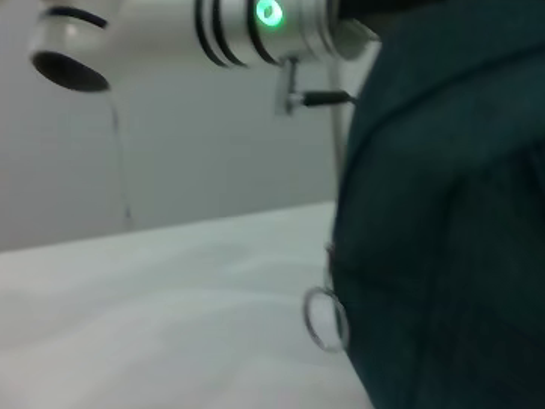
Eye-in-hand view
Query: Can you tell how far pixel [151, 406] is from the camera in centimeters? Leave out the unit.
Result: 50.8
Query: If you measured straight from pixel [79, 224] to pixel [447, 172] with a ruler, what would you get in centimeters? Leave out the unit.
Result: 119.9
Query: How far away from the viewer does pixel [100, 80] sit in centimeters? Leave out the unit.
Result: 53.6
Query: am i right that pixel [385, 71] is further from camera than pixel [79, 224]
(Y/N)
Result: N
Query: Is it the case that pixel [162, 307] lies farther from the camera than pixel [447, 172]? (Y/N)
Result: Y
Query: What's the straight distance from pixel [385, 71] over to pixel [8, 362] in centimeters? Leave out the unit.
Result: 33.0
